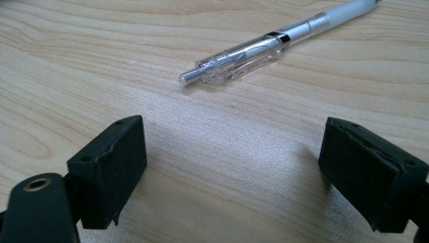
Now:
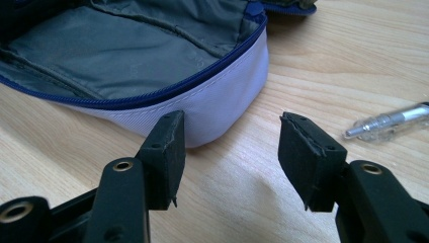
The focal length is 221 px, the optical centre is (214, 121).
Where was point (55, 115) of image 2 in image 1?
out of view
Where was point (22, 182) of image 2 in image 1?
out of view
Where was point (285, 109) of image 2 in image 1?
[128, 62]
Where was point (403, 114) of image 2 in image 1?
[244, 49]
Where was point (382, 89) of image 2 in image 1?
[241, 25]
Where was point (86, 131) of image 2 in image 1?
out of view
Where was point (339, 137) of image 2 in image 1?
[179, 83]
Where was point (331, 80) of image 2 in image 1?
[187, 22]
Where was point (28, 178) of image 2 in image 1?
out of view
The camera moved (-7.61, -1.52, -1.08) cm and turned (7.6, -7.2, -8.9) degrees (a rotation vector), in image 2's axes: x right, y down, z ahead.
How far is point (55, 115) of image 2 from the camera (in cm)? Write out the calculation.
Same point in image 1: out of view, so can't triangulate
Depth ≈ 14.7 cm
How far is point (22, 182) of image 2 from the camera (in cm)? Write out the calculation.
Same point in image 1: out of view, so can't triangulate
Depth ≈ 12.1 cm
